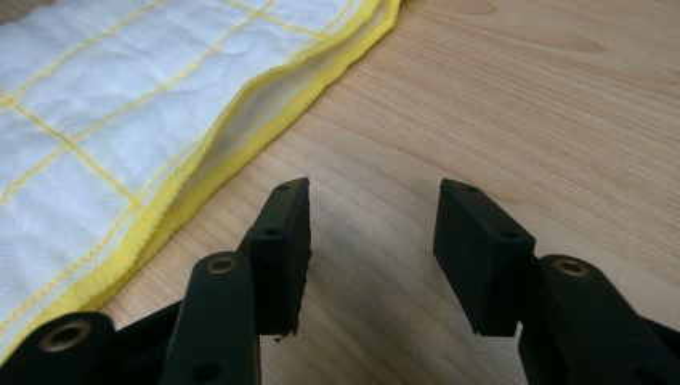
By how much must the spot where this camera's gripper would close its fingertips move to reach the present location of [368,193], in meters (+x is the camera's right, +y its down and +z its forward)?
(0.001, -0.006, 0.012)

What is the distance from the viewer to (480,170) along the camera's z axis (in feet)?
0.419

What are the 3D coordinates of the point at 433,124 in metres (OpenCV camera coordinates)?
(0.037, -0.027, 0.138)

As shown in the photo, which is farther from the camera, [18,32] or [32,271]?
[18,32]

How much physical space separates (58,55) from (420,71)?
167 millimetres

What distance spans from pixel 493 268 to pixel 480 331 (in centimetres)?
1.5

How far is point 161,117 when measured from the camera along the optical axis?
0.141 m

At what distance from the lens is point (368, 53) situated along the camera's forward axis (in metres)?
0.158

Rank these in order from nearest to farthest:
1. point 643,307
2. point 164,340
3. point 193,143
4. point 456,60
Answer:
1. point 164,340
2. point 643,307
3. point 193,143
4. point 456,60

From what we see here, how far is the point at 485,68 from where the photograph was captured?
0.498 feet

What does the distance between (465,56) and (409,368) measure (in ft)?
0.425

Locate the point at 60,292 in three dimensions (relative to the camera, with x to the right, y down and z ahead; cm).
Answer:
(-8.7, 3.1, 10.8)

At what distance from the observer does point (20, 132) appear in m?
0.140

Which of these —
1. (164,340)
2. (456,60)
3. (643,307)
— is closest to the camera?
(164,340)

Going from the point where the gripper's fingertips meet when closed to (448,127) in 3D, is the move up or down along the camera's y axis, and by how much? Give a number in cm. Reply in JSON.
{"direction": "up", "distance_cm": 3.2}

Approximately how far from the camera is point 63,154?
134 mm

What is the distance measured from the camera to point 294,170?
0.425 ft

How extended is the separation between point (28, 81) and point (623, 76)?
25.9 cm

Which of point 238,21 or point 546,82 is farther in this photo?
point 238,21

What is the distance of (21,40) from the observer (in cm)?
16.6

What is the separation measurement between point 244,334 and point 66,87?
0.160 metres

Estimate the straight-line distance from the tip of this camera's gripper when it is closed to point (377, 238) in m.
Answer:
0.011

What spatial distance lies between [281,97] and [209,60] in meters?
0.042

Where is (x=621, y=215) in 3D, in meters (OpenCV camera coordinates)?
(0.096, 0.008, 0.118)

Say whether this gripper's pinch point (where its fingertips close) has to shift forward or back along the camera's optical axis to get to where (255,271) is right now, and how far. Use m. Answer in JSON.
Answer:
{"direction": "back", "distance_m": 0.042}

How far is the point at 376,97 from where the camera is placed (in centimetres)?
14.5

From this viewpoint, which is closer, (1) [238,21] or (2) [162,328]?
(2) [162,328]
